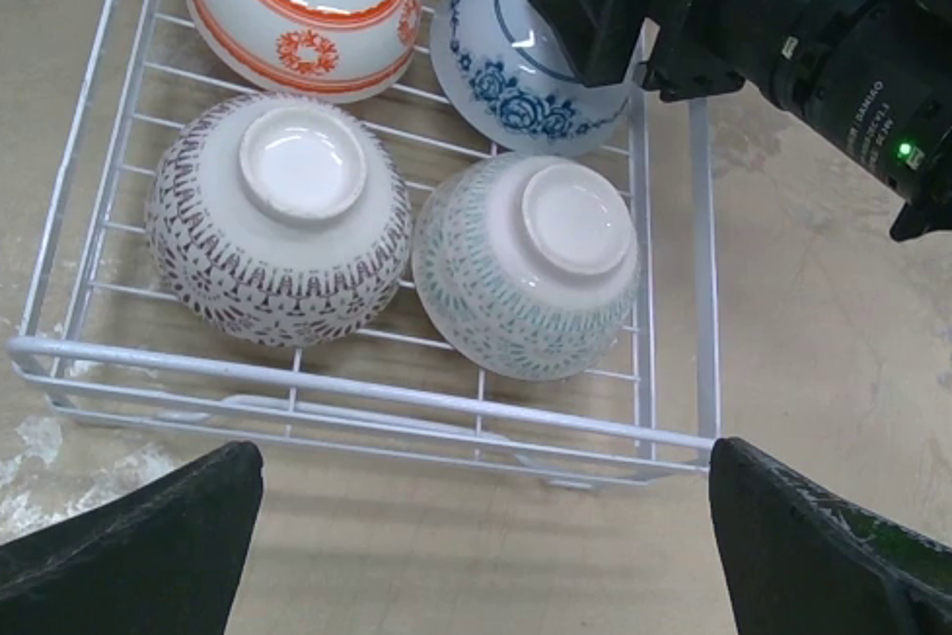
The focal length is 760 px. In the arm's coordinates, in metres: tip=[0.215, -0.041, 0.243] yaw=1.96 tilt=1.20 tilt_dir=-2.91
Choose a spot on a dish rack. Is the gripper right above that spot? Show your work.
Dish rack: pixel (314, 408)
Going straight down, the gripper lands at: (308, 535)
Error right in the picture ≈ -0.006 m
Error up in the picture ≈ 0.054 m
Picture right, in the arm's axes = (cos(yaw), sin(yaw)) = (cos(1.96), sin(1.96)) = (-0.379, 0.925)
Picture up, in the arm's axes = (-sin(yaw), cos(yaw)) = (-0.925, -0.379)
Move = error right * picture right + error up * picture up = -0.006 * (-0.379, 0.925) + 0.054 * (-0.925, -0.379) = (-0.048, -0.026) m
Goal = tip + move = (0.215, -0.041) + (-0.048, -0.026) = (0.167, -0.067) m
Distance to move = sqrt((-0.048)^2 + (-0.026)^2) = 0.055 m
Lined up (within 0.02 m)? 0.055 >= 0.02, so no
